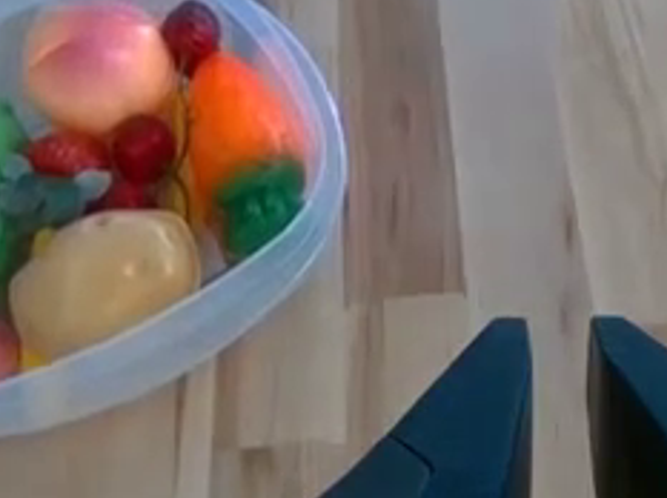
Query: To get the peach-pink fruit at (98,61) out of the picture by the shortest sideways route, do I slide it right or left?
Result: left
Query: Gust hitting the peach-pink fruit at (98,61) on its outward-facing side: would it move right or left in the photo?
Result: right
